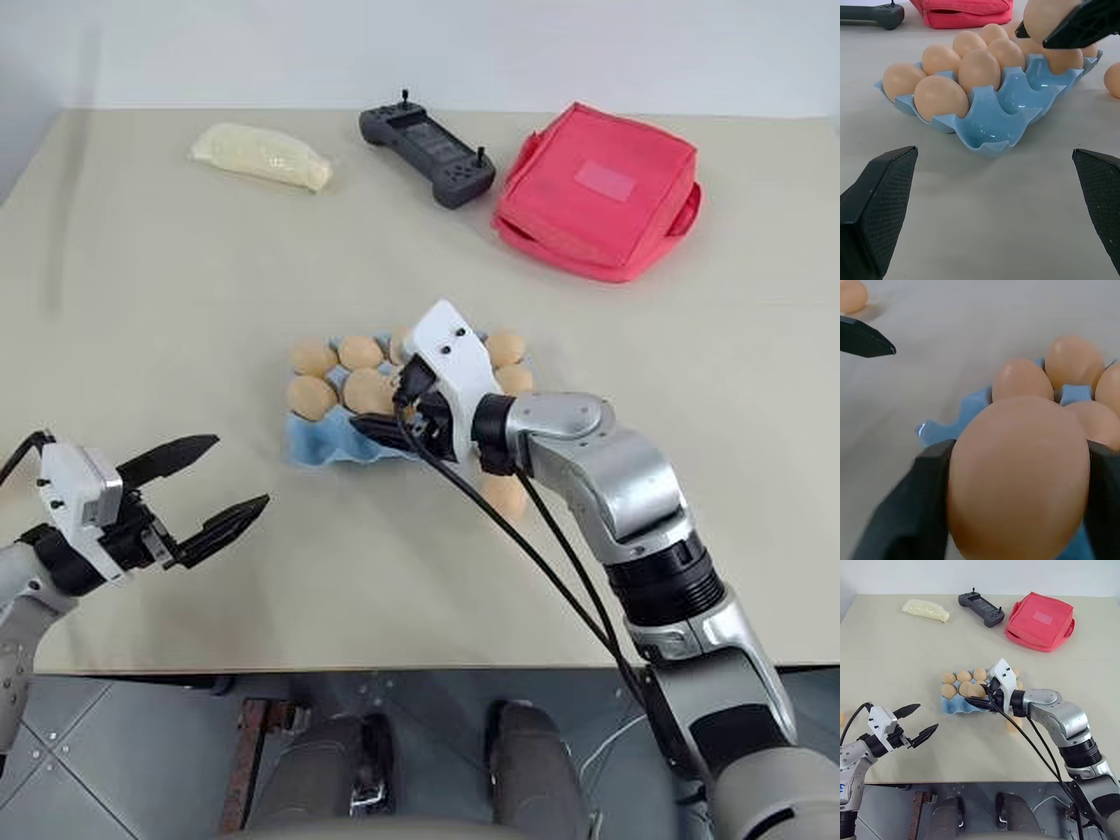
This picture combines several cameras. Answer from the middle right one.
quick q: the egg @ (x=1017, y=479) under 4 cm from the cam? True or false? false
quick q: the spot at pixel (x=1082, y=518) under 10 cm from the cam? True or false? true
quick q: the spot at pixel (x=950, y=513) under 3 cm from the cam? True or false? false
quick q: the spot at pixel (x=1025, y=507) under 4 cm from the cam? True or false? false
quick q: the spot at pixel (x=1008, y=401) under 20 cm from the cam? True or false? true
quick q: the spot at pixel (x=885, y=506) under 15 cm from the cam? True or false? true
